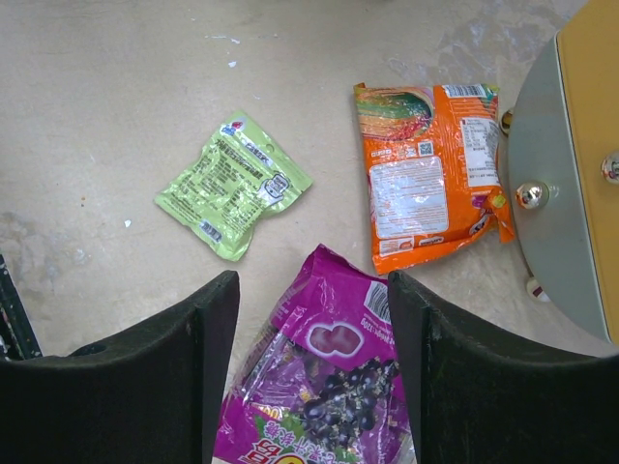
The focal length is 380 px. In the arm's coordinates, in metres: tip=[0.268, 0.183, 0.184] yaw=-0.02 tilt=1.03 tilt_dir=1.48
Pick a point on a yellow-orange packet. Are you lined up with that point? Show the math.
Yellow-orange packet: at (430, 137)
Going straight down, the gripper lands at: (294, 281)
Offset right in the image ≈ 0.113 m
Offset up in the image ≈ 0.117 m
Image right, in the arm's axes = (cos(yaw), sin(yaw)) = (cos(-0.02), sin(-0.02)) = (1.000, -0.020)
Image up, in the arm's axes = (-sin(yaw), cos(yaw)) = (0.020, 1.000)
Move = offset right × image right + offset up × image up = 0.113 × (1.000, -0.020) + 0.117 × (0.020, 1.000) = (0.115, 0.115) m
New position = tip + move = (0.268, 0.183) + (0.115, 0.115) = (0.383, 0.298) m
Distance to move = √(0.115² + 0.115²) = 0.163 m
Lined up (within 0.02 m)? 0.163 ≥ 0.02, so no
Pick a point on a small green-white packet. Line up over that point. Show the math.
Small green-white packet: at (244, 179)
Going straight down, the gripper lands at: (294, 281)
Offset right in the image ≈ -0.041 m
Offset up in the image ≈ 0.083 m
Image right, in the arm's axes = (cos(yaw), sin(yaw)) = (cos(-0.02), sin(-0.02)) = (1.000, -0.020)
Image up, in the arm's axes = (-sin(yaw), cos(yaw)) = (0.020, 1.000)
Move = offset right × image right + offset up × image up = -0.041 × (1.000, -0.020) + 0.083 × (0.020, 1.000) = (-0.039, 0.084) m
New position = tip + move = (0.268, 0.183) + (-0.039, 0.084) = (0.229, 0.267) m
Distance to move = √((-0.039)² + 0.084²) = 0.093 m
Lined up already (within 0.02 m)? 0.093 ≥ 0.02, so no
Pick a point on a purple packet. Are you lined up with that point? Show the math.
Purple packet: at (314, 396)
Going straight down, the gripper lands at: (294, 281)
Offset right in the image ≈ 0.013 m
Offset up in the image ≈ -0.078 m
Image right, in the arm's axes = (cos(yaw), sin(yaw)) = (cos(-0.02), sin(-0.02)) = (1.000, -0.020)
Image up, in the arm's axes = (-sin(yaw), cos(yaw)) = (0.020, 1.000)
Move = offset right × image right + offset up × image up = 0.013 × (1.000, -0.020) + (-0.078) × (0.020, 1.000) = (0.011, -0.078) m
New position = tip + move = (0.268, 0.183) + (0.011, -0.078) = (0.279, 0.105) m
Distance to move = √(0.011² + (-0.078)²) = 0.079 m
Lined up (within 0.02 m)? 0.079 ≥ 0.02, so no
